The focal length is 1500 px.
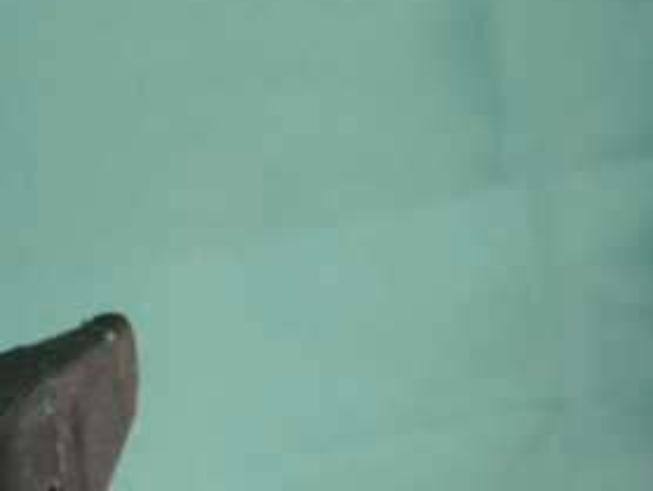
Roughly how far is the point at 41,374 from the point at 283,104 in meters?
0.264

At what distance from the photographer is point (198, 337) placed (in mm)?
428

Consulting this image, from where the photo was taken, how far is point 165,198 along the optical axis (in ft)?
1.340

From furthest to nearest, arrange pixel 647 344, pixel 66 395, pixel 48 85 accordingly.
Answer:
pixel 647 344, pixel 48 85, pixel 66 395

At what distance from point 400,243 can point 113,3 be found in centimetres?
10.2

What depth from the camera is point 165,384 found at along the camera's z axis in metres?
0.434

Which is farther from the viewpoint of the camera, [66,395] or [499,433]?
[499,433]

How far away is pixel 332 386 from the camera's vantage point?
438mm

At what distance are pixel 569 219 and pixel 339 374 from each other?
0.081 metres

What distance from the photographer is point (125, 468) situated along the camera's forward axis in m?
0.447

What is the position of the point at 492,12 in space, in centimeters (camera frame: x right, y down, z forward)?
(4.3, -6.1, 39.2)

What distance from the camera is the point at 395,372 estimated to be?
1.434 feet

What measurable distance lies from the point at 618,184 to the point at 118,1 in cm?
14.5

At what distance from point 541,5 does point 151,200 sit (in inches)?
4.59

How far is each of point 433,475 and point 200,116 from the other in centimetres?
13.5

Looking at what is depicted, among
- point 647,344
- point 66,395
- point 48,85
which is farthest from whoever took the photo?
point 647,344

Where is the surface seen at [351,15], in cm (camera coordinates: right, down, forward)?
(0.6, -6.0, 39.0)

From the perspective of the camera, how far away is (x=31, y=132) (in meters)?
0.399

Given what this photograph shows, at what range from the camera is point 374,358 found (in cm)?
43.5

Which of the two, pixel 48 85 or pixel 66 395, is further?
pixel 48 85

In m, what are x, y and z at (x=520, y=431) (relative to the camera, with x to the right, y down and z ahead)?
(0.059, 0.056, 0.449)

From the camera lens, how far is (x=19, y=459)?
0.132 m

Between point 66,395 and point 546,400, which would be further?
point 546,400
